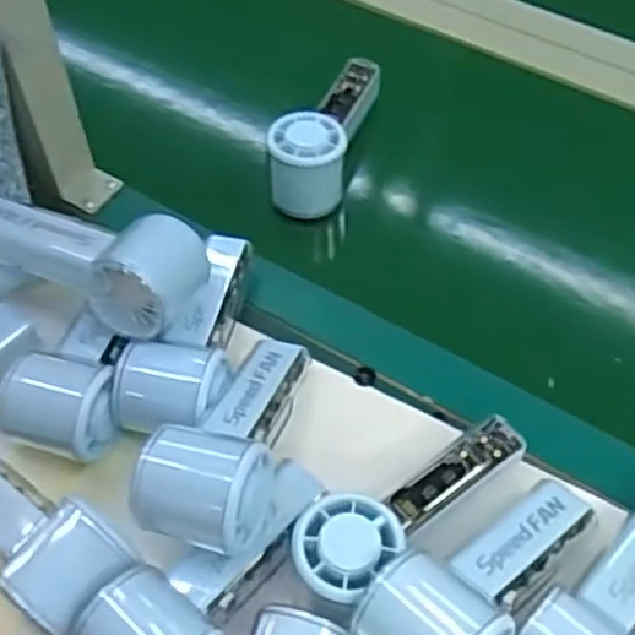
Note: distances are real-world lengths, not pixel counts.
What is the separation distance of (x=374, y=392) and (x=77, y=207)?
0.867 feet

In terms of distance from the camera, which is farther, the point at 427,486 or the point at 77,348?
the point at 77,348

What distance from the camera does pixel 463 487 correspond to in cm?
45.7

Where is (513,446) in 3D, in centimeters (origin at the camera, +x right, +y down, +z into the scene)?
(11.2, 7.4, 47.5)

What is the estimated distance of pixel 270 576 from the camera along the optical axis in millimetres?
454

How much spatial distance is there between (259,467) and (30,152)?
11.72 inches

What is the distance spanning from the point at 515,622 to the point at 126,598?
0.630ft

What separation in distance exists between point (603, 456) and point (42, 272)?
0.38m

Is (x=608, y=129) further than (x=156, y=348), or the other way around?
(x=608, y=129)

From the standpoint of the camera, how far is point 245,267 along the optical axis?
577 mm

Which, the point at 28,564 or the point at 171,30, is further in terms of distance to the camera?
the point at 171,30

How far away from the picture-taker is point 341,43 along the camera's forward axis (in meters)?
0.83

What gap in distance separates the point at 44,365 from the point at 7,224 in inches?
3.56

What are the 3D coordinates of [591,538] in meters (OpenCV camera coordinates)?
(0.151, 0.122, 0.457)

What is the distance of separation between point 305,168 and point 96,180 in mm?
163

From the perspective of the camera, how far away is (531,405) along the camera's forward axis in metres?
0.56

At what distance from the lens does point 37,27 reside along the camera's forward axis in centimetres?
51.9

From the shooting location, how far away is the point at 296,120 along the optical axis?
0.60 meters

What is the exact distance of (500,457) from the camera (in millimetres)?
470

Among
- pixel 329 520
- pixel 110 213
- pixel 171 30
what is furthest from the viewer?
pixel 171 30

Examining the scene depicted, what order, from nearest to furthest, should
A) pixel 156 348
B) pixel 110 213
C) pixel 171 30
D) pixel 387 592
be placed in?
pixel 387 592, pixel 156 348, pixel 110 213, pixel 171 30

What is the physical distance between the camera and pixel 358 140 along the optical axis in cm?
67.9

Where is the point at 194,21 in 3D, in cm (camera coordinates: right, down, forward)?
(-11.7, -28.1, 78.4)
